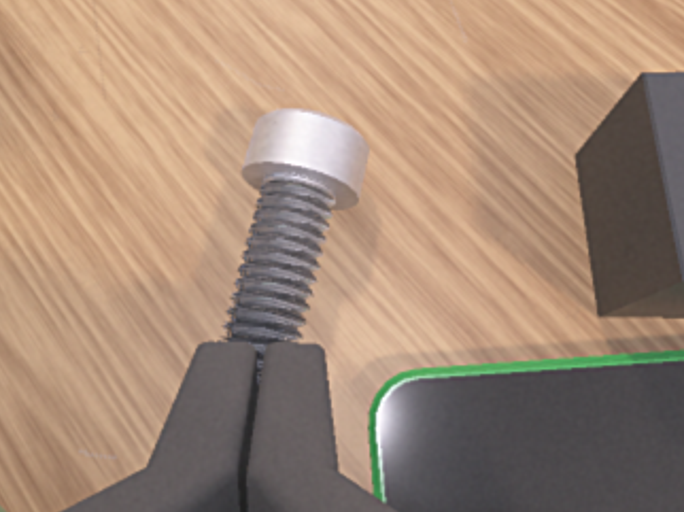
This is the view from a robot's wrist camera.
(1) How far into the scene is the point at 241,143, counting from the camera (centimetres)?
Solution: Approximately 14.1 centimetres.
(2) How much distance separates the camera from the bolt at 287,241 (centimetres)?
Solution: Approximately 11.4 centimetres.
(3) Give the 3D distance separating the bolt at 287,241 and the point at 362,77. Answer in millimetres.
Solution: Approximately 53 millimetres.
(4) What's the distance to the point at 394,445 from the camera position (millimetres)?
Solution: Approximately 116 millimetres.
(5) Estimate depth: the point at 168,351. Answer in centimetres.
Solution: Approximately 13.0 centimetres.
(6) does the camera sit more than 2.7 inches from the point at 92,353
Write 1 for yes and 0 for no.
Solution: 1
